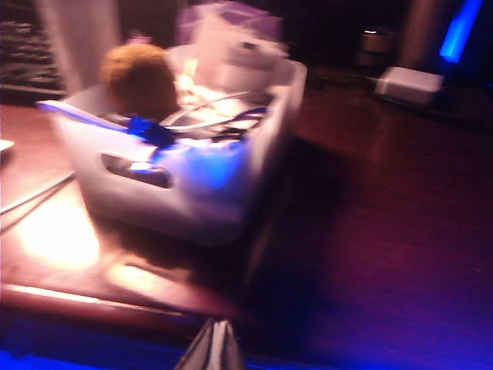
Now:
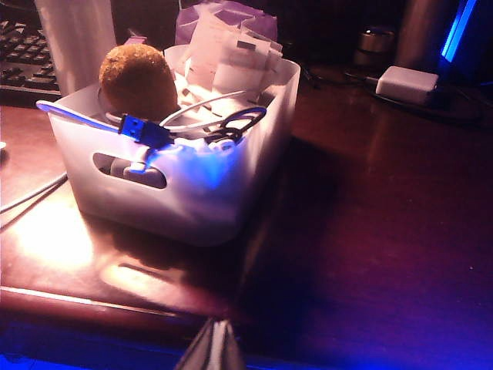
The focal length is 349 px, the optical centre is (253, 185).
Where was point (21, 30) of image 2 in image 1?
[28, 30]
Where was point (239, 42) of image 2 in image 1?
[243, 43]
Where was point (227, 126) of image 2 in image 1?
[233, 126]
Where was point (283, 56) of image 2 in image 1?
[290, 57]
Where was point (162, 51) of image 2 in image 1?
[167, 51]
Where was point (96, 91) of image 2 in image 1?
[102, 91]
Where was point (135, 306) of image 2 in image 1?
[141, 305]
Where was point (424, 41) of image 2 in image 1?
[428, 42]
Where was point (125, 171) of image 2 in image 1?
[132, 171]
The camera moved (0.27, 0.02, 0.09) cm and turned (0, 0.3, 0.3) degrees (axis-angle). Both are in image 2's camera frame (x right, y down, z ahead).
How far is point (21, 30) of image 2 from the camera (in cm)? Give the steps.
Same point in image 1: (28, 30)
Lens distortion: small
With the camera's turn undone = (28, 30) rotated by (0, -0.3, -0.3) degrees = (25, 31)
Shift in x = 25 - 21 = 4 px, too small to triangulate
Depth ≈ 60.5 cm
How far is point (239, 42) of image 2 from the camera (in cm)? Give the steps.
Same point in image 1: (243, 43)
Lens distortion: small
With the camera's turn undone = (243, 43) rotated by (0, -0.3, -0.3) degrees = (240, 43)
Shift in x = 240 - 239 = 1 px, too small to triangulate
Depth ≈ 32.4 cm
